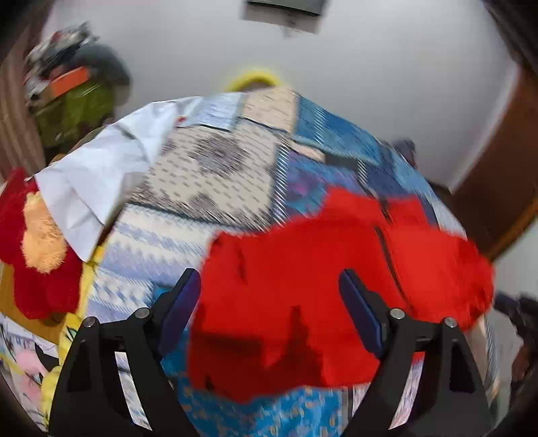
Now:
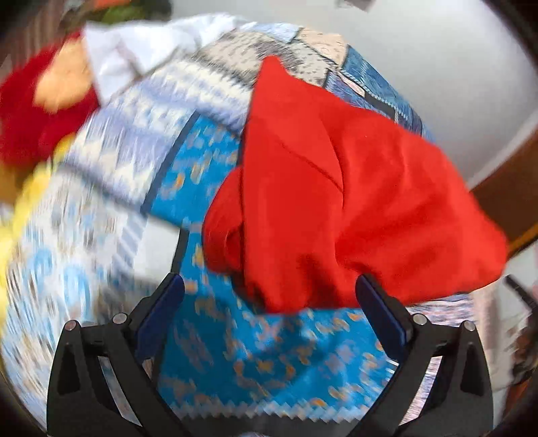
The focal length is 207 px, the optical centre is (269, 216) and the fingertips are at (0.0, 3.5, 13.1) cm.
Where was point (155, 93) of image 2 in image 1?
[118, 269]
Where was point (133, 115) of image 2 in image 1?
[111, 298]
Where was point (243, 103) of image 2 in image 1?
[195, 246]
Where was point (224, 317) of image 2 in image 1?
[213, 417]
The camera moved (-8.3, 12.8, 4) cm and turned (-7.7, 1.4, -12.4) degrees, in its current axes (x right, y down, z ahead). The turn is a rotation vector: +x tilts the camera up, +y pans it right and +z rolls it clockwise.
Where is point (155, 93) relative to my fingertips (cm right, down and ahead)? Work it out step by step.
Match in image 1: (118, 269)
Lens distortion: too large to triangulate
Estimated depth ≈ 16.8 cm
Right of the camera ≈ -12.3 cm
Down from the camera ≈ -13.2 cm
Offset = (right, down, depth) - fingertips = (-12.3, -13.2, 16.8) - (0.0, 3.5, 13.1) = (-12.3, -16.7, 3.7) cm
Would closing now pinch that exact spot? no
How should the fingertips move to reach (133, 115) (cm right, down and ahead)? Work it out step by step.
Match in image 1: (111, 298)
Lens distortion: too large to triangulate
Estimated depth ≈ 14.3 cm
Right of the camera ≈ -12.5 cm
Down from the camera ≈ -9.4 cm
Offset = (right, down, depth) - fingertips = (-12.5, -9.4, 14.3) - (0.0, 3.5, 13.1) = (-12.5, -12.9, 1.2) cm
Would closing now pinch that exact spot? no
